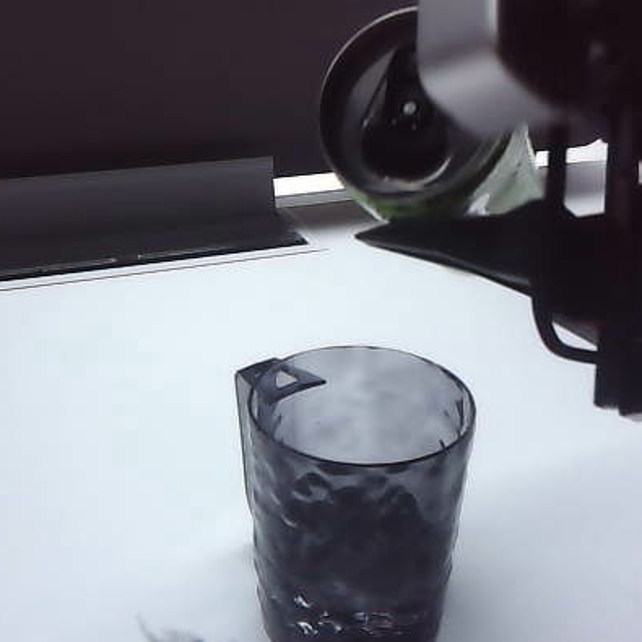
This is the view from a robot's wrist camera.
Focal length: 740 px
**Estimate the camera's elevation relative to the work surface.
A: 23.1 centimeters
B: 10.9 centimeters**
A: 23.1 centimeters

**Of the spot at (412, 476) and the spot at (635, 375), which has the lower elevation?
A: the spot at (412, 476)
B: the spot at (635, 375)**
A: the spot at (412, 476)

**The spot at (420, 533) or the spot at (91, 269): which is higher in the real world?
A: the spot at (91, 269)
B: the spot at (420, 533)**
B: the spot at (420, 533)

